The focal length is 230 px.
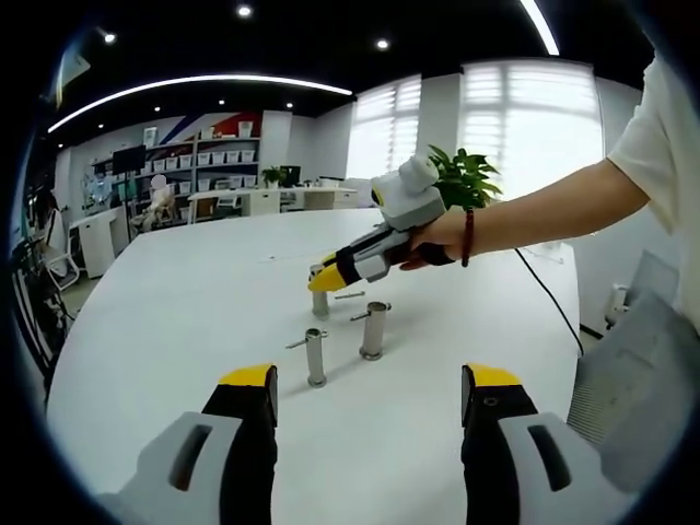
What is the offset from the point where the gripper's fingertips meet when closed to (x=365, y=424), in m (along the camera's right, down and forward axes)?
(-0.004, 0.075, 0.048)

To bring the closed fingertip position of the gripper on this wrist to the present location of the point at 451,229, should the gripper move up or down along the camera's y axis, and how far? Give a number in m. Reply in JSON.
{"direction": "up", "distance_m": 0.100}

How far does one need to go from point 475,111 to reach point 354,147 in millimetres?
2478

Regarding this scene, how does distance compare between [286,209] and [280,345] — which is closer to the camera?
[280,345]

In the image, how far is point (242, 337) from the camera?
245mm

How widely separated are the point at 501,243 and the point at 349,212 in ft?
3.381

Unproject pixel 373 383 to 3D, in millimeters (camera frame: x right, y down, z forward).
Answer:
(7, 115, 210)

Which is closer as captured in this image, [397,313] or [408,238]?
[408,238]

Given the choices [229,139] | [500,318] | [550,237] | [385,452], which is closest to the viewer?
[385,452]

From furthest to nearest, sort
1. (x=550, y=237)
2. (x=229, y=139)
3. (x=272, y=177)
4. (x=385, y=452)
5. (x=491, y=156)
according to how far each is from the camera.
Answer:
(x=229, y=139), (x=272, y=177), (x=491, y=156), (x=550, y=237), (x=385, y=452)

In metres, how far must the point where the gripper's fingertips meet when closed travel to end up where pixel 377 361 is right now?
0.133

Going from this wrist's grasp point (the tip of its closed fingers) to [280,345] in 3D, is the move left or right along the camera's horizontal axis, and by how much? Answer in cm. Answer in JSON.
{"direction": "left", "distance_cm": 10.3}

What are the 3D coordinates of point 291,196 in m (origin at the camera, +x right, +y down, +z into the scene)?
(-1.460, -1.382, 4.212)

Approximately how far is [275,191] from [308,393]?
2.989 meters

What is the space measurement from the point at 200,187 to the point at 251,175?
1.169 m

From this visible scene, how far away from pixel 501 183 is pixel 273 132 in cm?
475.9

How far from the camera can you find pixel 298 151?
4.865 metres

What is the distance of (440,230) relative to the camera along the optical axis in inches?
9.49

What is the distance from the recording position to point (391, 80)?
2929 millimetres

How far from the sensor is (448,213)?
0.802 ft

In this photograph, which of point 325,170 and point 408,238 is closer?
point 408,238

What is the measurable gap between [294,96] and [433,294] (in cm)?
563.0

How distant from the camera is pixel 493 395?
72 millimetres

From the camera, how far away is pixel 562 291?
0.461 m

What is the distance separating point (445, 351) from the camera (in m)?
0.260

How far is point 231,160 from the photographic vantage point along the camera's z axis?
3.929 meters

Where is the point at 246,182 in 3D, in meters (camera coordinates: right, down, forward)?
(-2.607, -1.853, 4.326)
